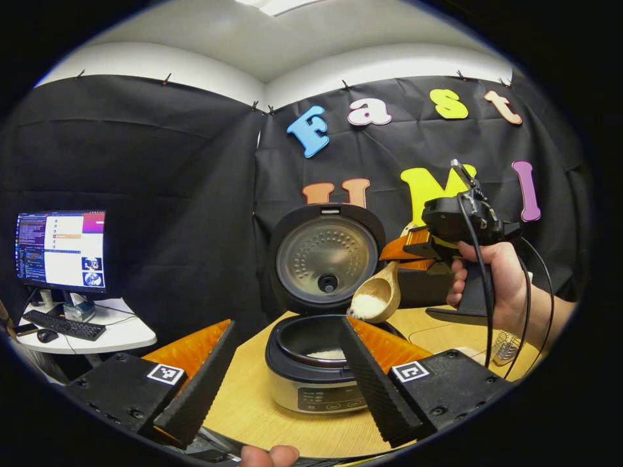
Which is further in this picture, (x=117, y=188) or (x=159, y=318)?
(x=159, y=318)

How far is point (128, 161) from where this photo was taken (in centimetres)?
52.9

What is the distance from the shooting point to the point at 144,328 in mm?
365

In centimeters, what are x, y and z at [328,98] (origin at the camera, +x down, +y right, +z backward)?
(-86.0, 12.1, -92.9)

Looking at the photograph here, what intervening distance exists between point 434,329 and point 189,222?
1.030m

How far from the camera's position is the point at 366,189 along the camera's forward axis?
2.738 ft

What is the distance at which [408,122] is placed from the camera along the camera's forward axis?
2.387 feet

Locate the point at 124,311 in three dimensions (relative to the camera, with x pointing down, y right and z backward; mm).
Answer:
(301, -617, -429)

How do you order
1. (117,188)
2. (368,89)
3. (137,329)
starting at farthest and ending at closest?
(368,89) > (117,188) > (137,329)

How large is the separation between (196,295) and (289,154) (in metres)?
0.919

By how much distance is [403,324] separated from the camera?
57.1 centimetres

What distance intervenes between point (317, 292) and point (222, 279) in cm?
63.2

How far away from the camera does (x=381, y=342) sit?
105 mm

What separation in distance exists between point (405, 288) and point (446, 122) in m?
0.828

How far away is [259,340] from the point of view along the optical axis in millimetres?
502

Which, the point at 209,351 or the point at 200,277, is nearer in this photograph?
the point at 209,351

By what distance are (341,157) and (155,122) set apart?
2.927 ft

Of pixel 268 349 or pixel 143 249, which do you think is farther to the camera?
pixel 143 249

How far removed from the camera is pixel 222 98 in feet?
2.834

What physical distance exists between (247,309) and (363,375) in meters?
0.949

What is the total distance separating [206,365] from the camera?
74 millimetres

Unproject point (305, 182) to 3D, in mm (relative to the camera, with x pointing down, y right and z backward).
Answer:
(-279, -23, -966)

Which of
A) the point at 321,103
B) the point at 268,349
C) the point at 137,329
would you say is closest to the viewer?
the point at 268,349
